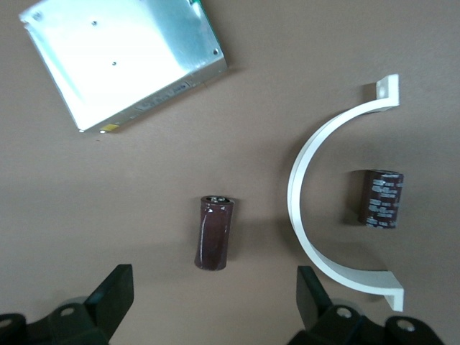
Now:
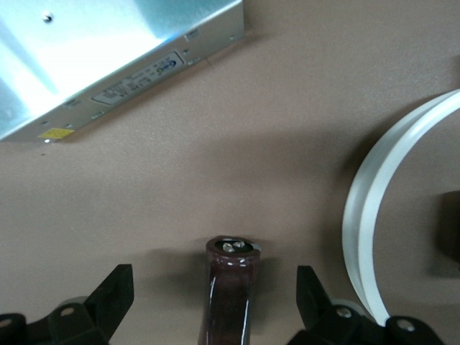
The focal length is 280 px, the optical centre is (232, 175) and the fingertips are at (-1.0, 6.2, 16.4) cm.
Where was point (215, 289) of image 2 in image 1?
[205, 224]
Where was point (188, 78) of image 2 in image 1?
[192, 94]
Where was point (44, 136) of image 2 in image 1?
[102, 129]
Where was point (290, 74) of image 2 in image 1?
[256, 93]
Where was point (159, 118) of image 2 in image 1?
[173, 119]
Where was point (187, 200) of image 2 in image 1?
[189, 172]
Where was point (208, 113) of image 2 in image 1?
[204, 117]
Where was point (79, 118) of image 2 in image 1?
[124, 118]
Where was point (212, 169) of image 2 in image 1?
[206, 152]
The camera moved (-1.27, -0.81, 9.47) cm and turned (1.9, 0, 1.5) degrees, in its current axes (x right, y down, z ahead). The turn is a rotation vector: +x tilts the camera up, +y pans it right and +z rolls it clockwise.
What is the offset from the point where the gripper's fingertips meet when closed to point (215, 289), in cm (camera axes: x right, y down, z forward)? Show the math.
In image 1: (205, 224)
Lens distortion: small
With the camera's turn undone = (205, 224) rotated by (-1.9, 0, -1.5) degrees = (206, 234)
Shift in y = 234 − 289 = -55 px
Pixels from centre = 234 − 175 = 59 px
Depth = (focal length × move down − pixels from centre × move ahead) ÷ shift = (280 × (-0.81) − 59 × 9.47) ÷ (-55) = (-226.8 − 558.73) ÷ (-55) = -785.53 ÷ (-55) = 14.3 cm
Right of the camera = (x − centre x) × depth ÷ focal length = (215 − 232) × 14.3 ÷ 280 = -0.9 cm
Down from the camera = (y − centre y) × depth ÷ focal length = (289 − 175) × 14.3 ÷ 280 = 5.8 cm
Offset = (right, down, depth) − fingertips = (-0.9, 5.8, 14.3) − (-1.0, 6.2, 16.4) = (0.1, -0.4, -2.1) cm
Between the fingers? yes
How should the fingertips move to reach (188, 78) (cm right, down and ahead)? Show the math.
In image 1: (192, 94)
Lens distortion: small
With the camera's turn undone = (192, 94) rotated by (-1.9, 0, -1.5) degrees = (190, 105)
Shift in y = 105 − 78 = 27 px
Pixels from centre = 105 − 175 = -70 px
Depth = (focal length × move down − pixels from centre × move ahead) ÷ shift = (280 × (-0.81) − (-70) × 9.47) ÷ 27 = (-226.8 − (-662.9)) ÷ 27 = 436.1 ÷ 27 = 16.2 cm
Right of the camera = (x − centre x) × depth ÷ focal length = (188 − 232) × 16.2 ÷ 280 = -2.5 cm
Down from the camera = (y − centre y) × depth ÷ focal length = (78 − 175) × 16.2 ÷ 280 = -5.6 cm
Offset = (right, down, depth) − fingertips = (-2.5, -5.6, 16.2) − (-1.0, 6.2, 16.4) = (-1.5, -11.8, -0.2) cm
Between the fingers? no
